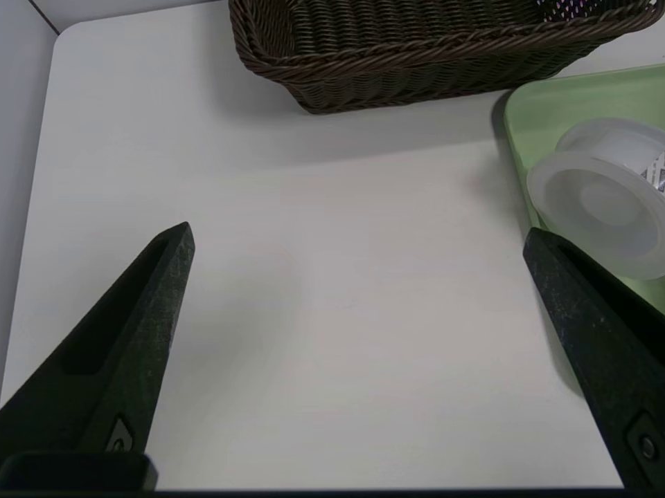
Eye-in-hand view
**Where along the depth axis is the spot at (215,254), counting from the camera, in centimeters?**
Roughly 36.6 cm.

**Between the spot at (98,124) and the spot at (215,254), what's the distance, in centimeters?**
Roughly 18.9 cm.

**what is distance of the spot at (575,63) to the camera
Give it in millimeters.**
Roughly 402 mm.

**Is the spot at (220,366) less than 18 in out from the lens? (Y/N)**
Y.

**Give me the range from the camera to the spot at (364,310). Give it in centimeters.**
Roughly 34.0 cm.

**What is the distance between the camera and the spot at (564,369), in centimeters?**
Roughly 31.3 cm.

